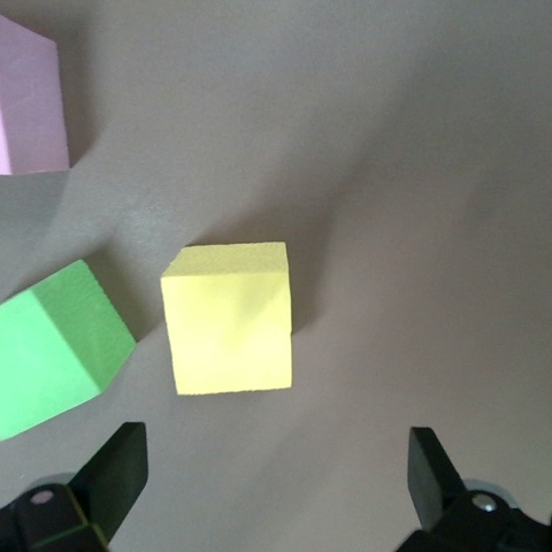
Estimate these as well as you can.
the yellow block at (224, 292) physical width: 59 mm
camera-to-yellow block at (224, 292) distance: 211 mm
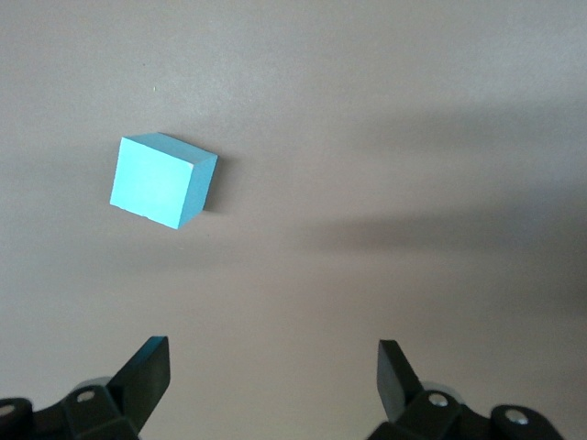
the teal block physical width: 79 mm
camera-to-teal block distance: 286 mm
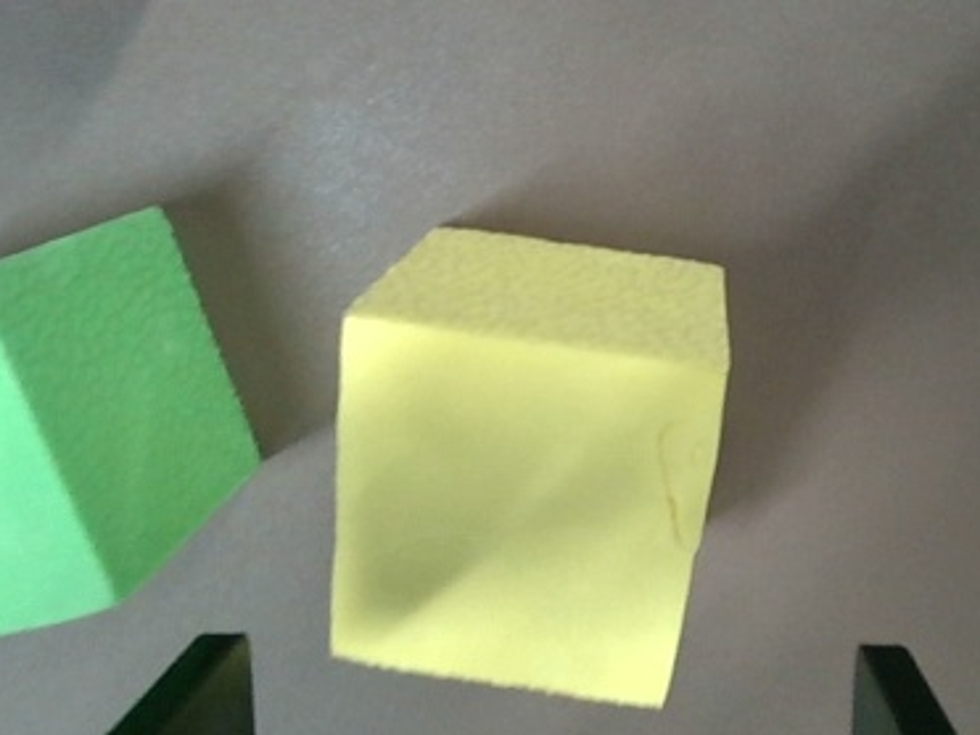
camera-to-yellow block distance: 158 mm
